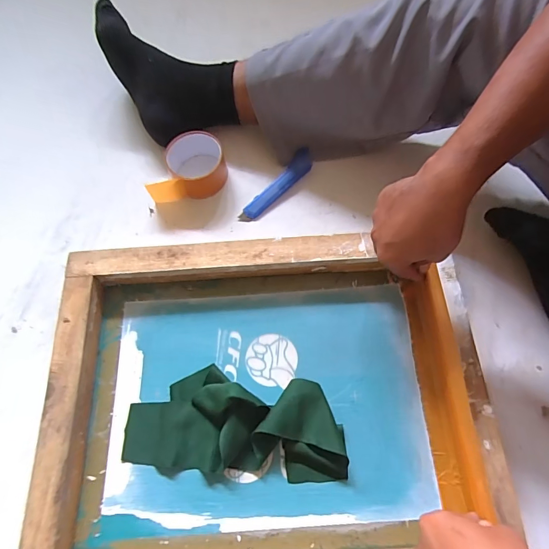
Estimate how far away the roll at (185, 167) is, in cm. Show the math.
Opposite edges: (145, 184), (224, 184)
Real size ~ 11.6 cm
Size in the image = 224 - 145 = 79 px
Focal length ~ 380 px
Depth = focal length * real size / size in the image = 380 * 11.6 / 79 = 55.8 cm
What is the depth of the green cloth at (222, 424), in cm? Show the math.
Opposite edges: (125, 423), (345, 439)
Real size ~ 24.3 cm
Size in the image = sqrt((345 - 125)**2 + (439 - 423)**2) = 221 px
Depth = focal length * real size / size in the image = 380 * 24.3 / 221 = 41.8 cm
